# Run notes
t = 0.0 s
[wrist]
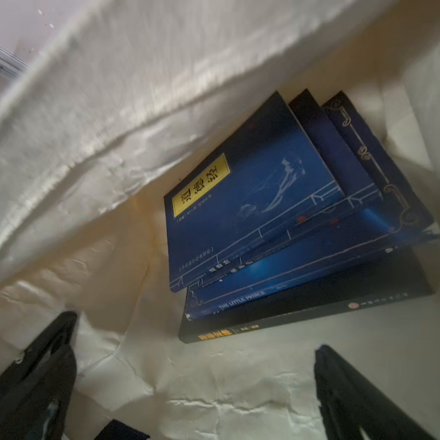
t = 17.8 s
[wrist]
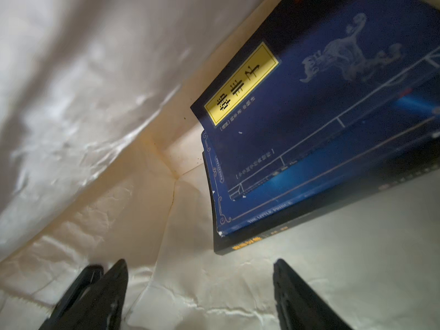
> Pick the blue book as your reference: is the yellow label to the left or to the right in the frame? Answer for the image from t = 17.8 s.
left
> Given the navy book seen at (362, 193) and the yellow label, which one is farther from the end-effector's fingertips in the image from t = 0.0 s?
yellow label
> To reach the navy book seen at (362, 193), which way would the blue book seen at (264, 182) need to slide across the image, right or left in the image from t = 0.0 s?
right
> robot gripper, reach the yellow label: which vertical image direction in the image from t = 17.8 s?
up
